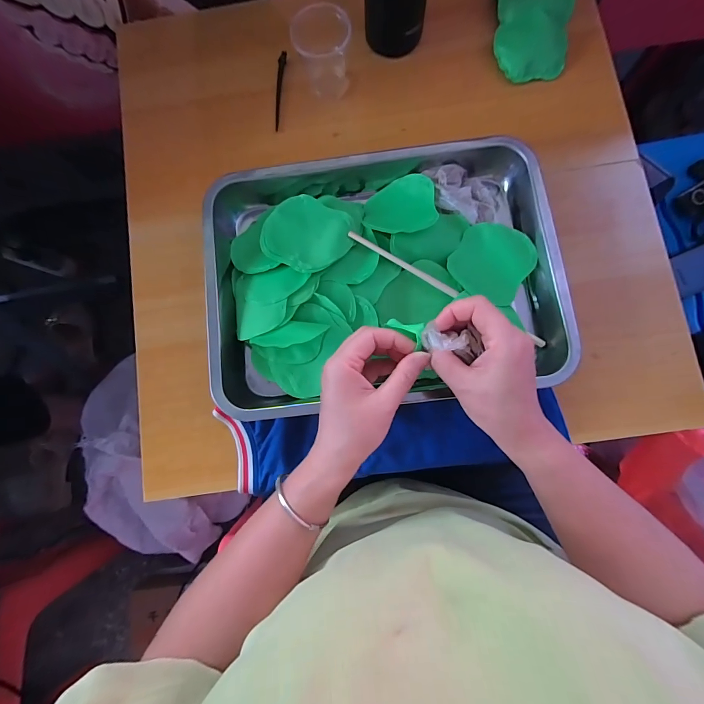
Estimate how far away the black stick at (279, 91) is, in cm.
43.6
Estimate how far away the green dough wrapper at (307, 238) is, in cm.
36.7
